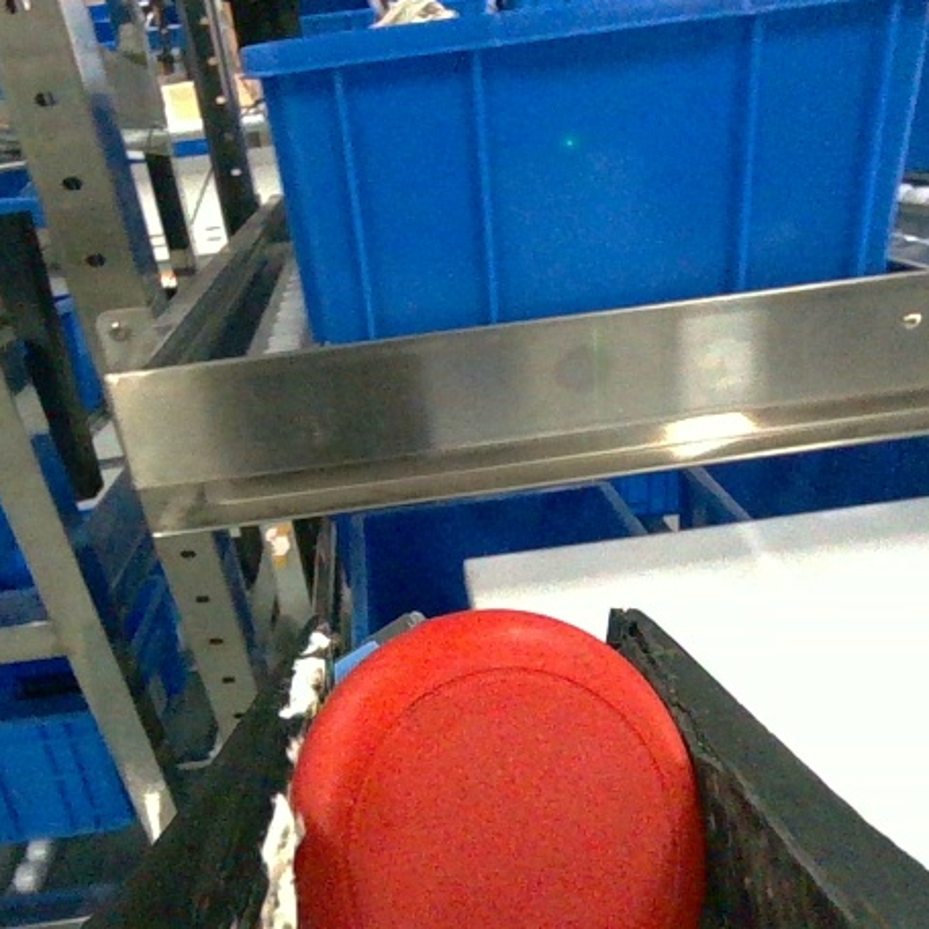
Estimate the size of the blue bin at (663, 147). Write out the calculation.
True span ≈ 32.8 cm
Edge pixels: (285, 196), (909, 116)
Apparent span = √((909 − 285)² + (196 − 116)²) = 629 px
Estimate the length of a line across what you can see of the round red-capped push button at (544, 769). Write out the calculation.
True span ≈ 3.5 cm
Edge pixels: (297, 769), (693, 769)
Apparent span = 693 − 297 = 396 px
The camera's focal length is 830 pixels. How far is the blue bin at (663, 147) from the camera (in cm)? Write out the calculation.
Distance from the camera = focal length × true span / apparent span = 830 × 32.8 / 629 = 43.3 cm
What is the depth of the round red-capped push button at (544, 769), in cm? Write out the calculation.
Distance from the camera = focal length × true span / apparent span = 830 × 3.5 / 396 = 7.3 cm
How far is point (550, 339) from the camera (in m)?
0.443
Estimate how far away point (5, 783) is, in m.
0.901
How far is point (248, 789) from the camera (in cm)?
6.6
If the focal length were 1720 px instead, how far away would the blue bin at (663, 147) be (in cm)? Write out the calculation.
Distance from the camera = focal length × true span / apparent span = 1720 × 32.8 / 629 = 89.7 cm
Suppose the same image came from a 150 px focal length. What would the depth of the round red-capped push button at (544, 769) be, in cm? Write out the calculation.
Distance from the camera = focal length × true span / apparent span = 150 × 3.5 / 396 = 1.3 cm
